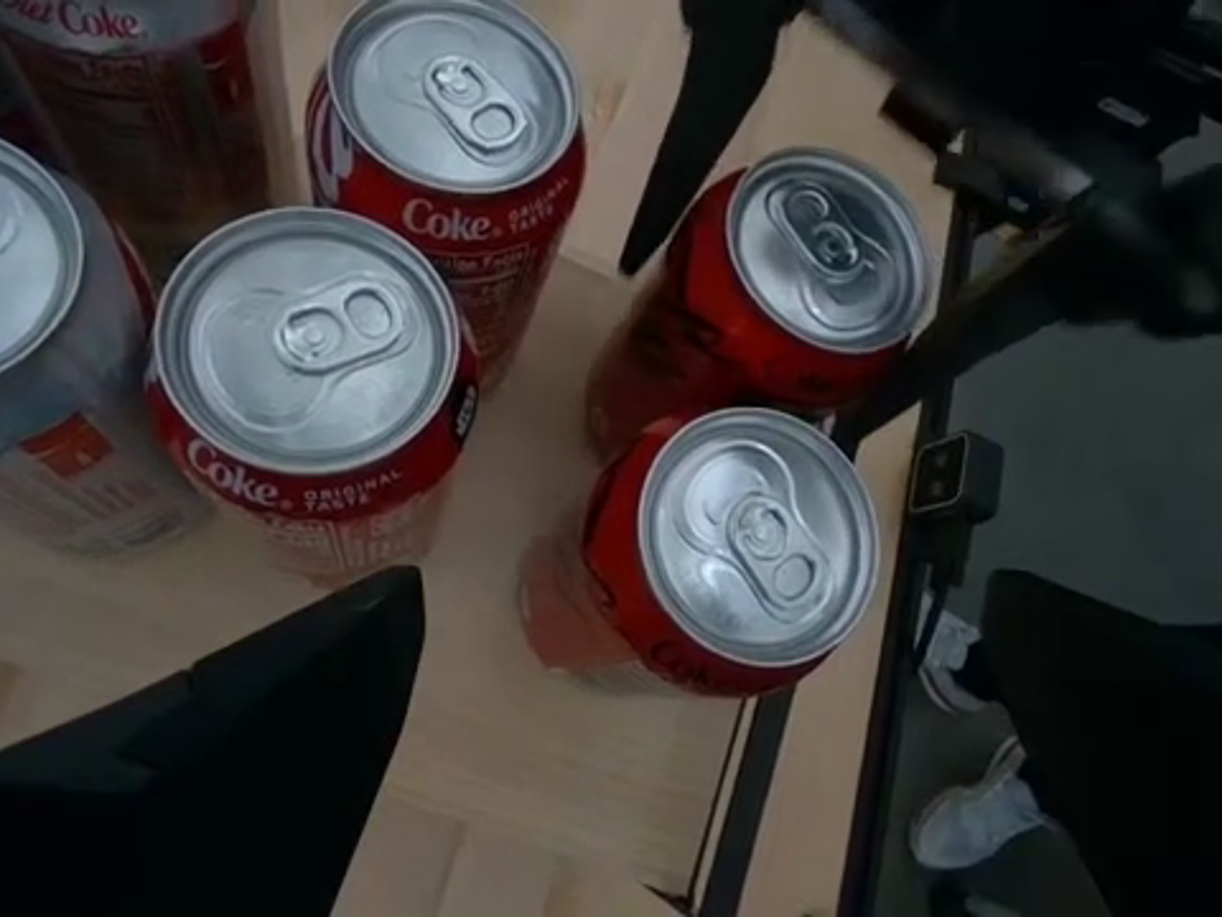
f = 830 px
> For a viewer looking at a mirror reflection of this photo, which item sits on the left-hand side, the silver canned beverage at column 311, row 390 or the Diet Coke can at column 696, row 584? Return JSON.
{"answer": "the Diet Coke can"}
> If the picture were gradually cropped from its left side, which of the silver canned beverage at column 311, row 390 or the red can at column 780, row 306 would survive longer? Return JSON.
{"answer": "the red can"}
